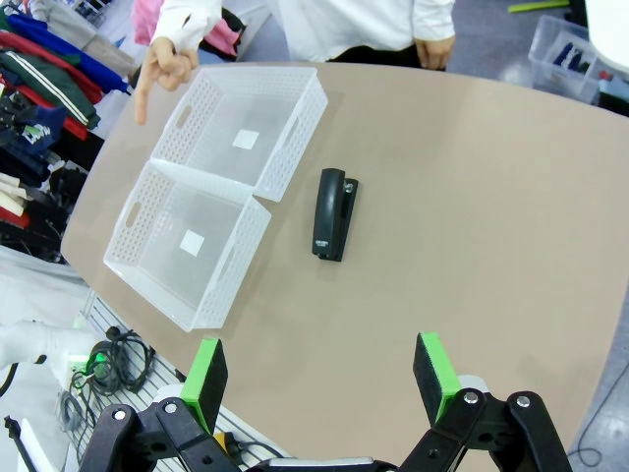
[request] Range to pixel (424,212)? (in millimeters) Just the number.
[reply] 443
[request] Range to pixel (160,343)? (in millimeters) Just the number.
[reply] 574
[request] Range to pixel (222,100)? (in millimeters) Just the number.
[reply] 685
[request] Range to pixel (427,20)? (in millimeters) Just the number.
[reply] 530
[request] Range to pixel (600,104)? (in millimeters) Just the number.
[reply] 1058
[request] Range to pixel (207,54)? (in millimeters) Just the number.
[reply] 1978
